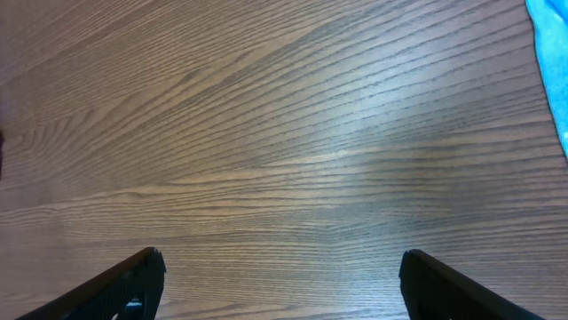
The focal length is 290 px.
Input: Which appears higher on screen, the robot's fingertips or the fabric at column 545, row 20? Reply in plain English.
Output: In the image, the fabric at column 545, row 20 appears higher than the robot's fingertips.
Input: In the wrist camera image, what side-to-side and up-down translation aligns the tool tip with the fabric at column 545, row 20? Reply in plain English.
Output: Roughly 0.188 meters to the right and 0.076 meters up.
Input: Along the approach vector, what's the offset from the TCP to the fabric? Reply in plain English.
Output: Around 0.156 meters forward.
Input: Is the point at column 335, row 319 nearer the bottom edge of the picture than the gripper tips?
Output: Yes.
